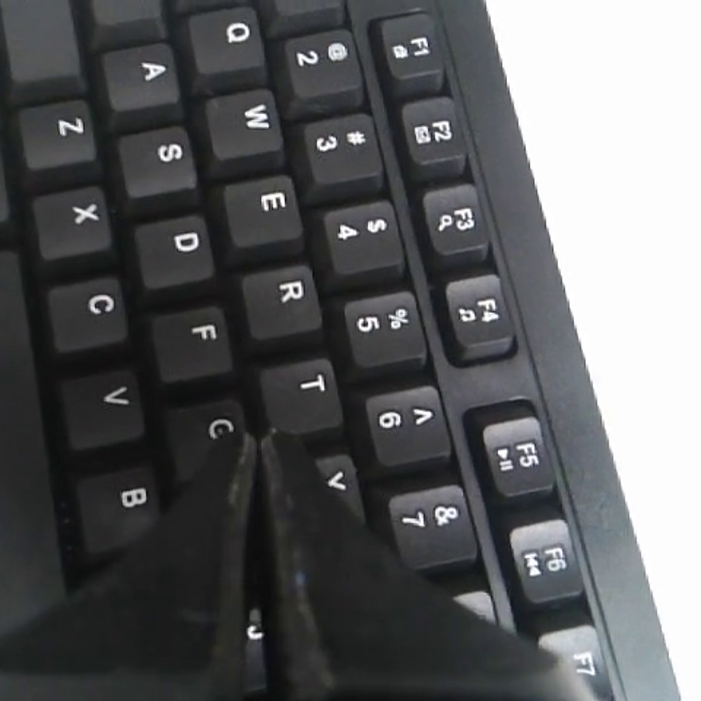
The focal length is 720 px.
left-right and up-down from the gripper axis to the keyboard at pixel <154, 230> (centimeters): left 2.0; up 4.0
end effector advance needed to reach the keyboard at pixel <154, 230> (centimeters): 4.1
